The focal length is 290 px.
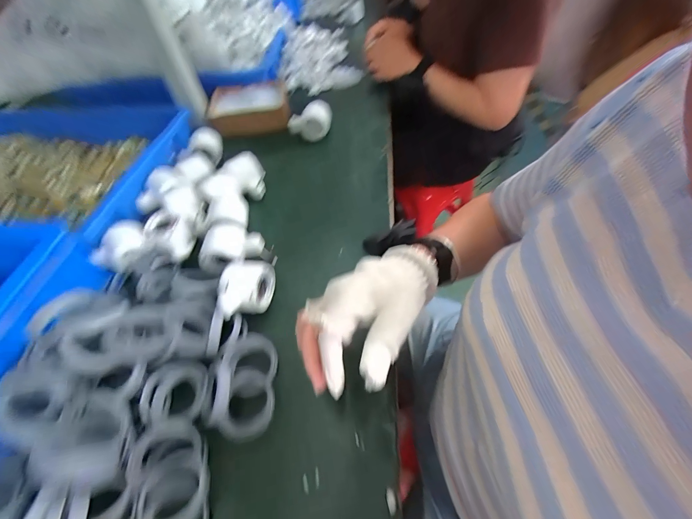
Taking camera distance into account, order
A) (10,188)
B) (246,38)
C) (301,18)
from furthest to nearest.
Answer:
(301,18), (246,38), (10,188)

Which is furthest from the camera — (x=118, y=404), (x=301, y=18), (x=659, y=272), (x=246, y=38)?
(x=301, y=18)

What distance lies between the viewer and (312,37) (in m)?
1.014

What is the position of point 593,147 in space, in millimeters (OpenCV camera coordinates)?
(174, -78, 205)

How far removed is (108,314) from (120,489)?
0.170 metres

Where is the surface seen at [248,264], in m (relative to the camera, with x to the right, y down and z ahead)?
(-0.132, 0.006, 0.396)

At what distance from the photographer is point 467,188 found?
3.973 ft

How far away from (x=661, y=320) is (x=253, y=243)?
16.17 inches

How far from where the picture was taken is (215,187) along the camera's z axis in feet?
1.677

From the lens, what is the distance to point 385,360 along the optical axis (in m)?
0.224

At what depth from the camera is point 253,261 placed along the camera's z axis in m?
0.398

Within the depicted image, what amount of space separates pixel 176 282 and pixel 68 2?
26.67 inches

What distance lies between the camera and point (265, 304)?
383 mm

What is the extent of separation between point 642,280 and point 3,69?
135.6 centimetres

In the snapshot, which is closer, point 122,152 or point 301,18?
point 122,152

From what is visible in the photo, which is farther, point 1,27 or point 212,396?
point 1,27

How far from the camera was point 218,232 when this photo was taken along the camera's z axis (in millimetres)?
420

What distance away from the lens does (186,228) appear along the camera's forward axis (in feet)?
1.506

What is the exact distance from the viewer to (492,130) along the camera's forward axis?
0.730 m

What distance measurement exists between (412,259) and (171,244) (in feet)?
1.181

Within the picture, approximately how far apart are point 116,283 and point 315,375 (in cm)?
35.8

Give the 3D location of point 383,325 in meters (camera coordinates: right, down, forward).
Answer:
(0.030, 0.054, 0.238)

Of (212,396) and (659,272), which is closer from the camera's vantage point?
(659,272)
